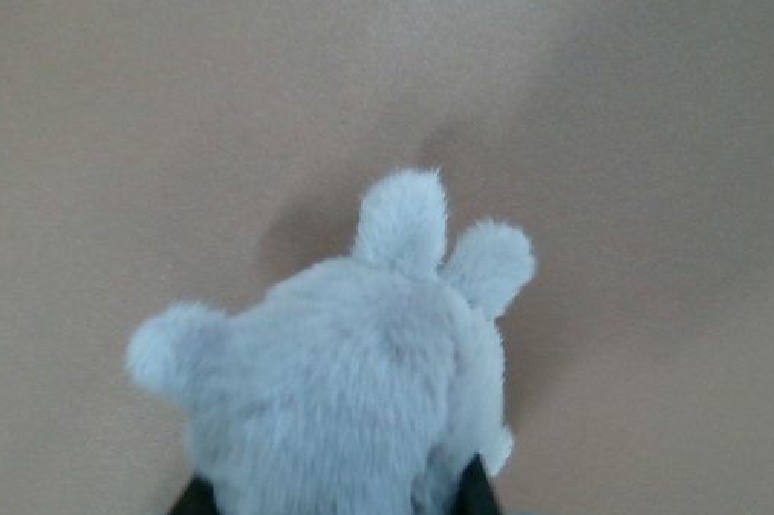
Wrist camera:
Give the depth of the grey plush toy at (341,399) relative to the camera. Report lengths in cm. 12.8
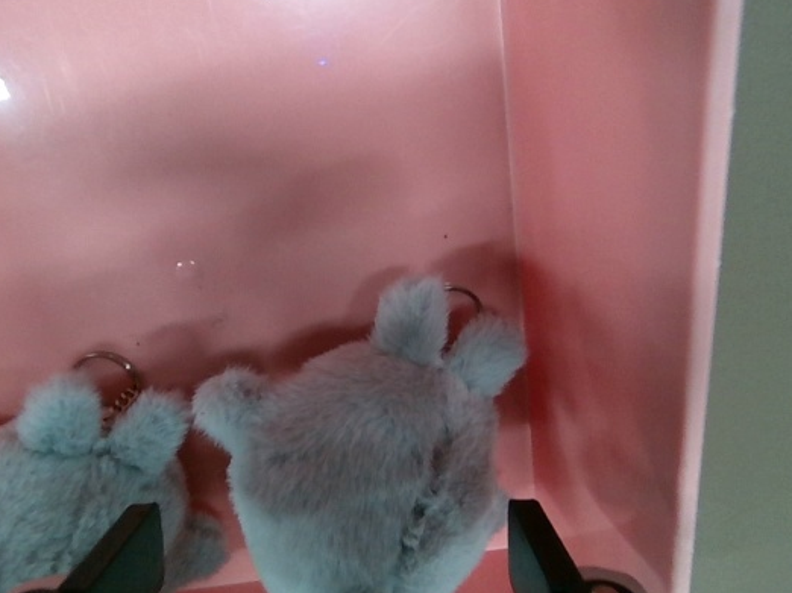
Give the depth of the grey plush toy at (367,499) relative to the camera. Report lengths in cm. 15.5
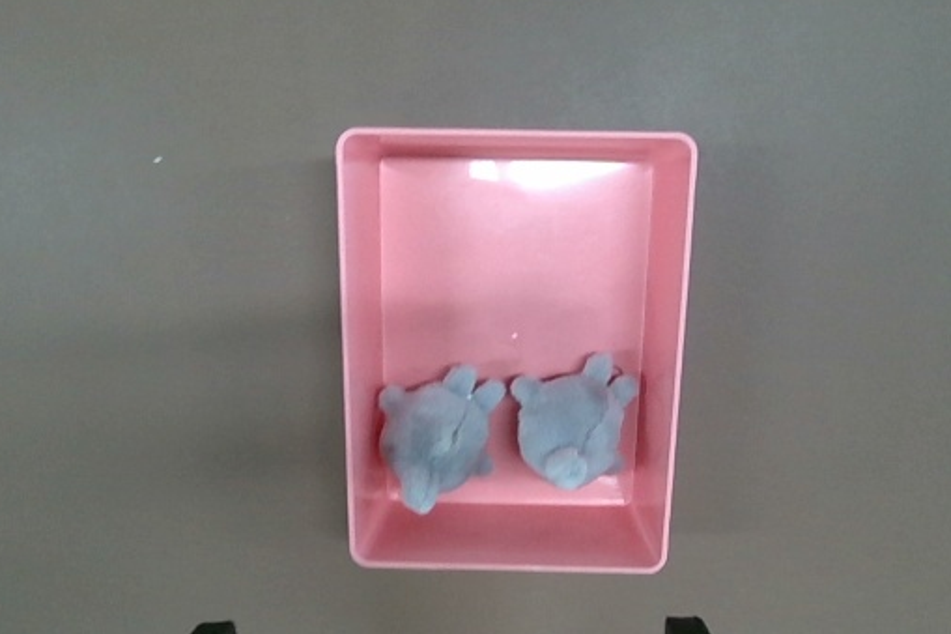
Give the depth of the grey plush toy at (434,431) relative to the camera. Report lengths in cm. 56.2
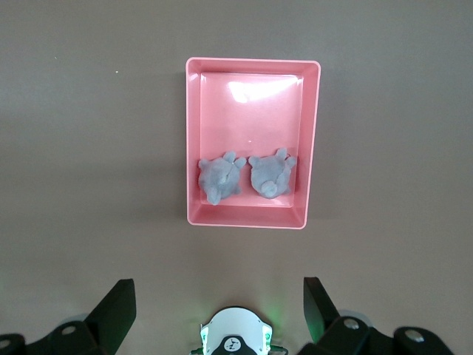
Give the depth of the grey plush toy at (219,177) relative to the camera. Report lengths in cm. 59.2
